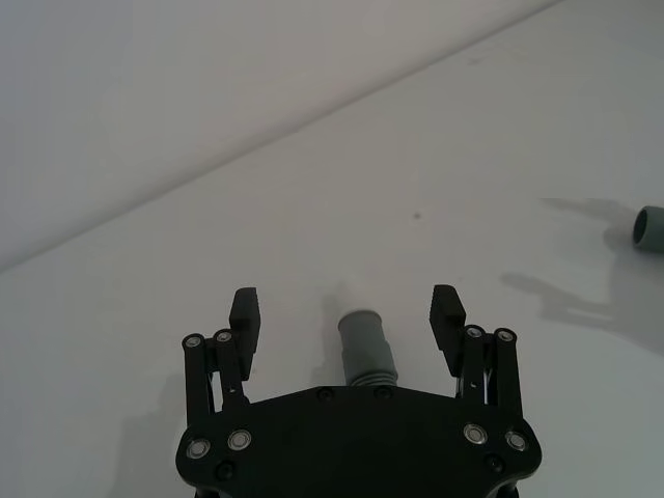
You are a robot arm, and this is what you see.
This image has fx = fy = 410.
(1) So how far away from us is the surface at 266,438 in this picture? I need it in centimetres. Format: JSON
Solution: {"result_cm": 9.6}
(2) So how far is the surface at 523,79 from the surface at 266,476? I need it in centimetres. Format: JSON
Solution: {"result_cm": 49.0}
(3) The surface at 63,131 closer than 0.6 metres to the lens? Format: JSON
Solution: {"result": true}
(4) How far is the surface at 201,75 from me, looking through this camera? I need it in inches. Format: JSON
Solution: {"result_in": 13.7}
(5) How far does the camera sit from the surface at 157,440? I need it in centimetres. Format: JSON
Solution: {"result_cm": 25.1}
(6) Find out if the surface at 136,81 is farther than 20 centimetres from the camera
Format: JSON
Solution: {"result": true}
